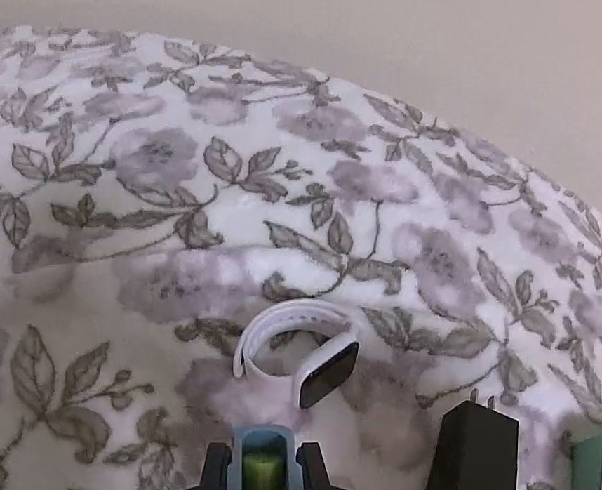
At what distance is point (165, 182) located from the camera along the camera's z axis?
0.28 metres

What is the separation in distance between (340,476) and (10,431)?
16.5 cm

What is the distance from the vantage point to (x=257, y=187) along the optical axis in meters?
0.29

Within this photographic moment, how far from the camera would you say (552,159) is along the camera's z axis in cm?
39.5

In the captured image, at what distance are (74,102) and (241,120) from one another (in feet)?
0.49

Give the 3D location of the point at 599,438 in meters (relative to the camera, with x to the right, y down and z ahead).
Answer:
(0.184, 0.100, 0.194)

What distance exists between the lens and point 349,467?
0.18m

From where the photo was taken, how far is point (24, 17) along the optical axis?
0.44 m

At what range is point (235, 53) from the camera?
0.41 m

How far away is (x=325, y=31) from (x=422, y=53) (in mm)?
93

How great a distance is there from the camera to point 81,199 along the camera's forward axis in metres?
0.26

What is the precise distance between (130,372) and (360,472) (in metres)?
0.12

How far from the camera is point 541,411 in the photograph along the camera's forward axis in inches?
8.80

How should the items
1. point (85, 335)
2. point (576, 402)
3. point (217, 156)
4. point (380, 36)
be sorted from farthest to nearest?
1. point (380, 36)
2. point (217, 156)
3. point (576, 402)
4. point (85, 335)

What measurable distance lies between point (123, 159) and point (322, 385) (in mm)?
210

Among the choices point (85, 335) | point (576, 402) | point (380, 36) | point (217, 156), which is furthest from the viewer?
point (380, 36)

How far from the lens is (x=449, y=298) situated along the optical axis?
26.1 cm

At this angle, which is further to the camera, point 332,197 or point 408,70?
point 408,70

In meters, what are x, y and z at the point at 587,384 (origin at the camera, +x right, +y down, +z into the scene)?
(0.209, 0.085, 0.249)

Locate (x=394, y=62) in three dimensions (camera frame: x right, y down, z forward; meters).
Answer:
(0.093, -0.183, 0.394)

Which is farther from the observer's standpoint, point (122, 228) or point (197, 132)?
point (197, 132)

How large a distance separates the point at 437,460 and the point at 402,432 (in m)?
0.02

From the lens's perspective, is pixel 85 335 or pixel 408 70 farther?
pixel 408 70
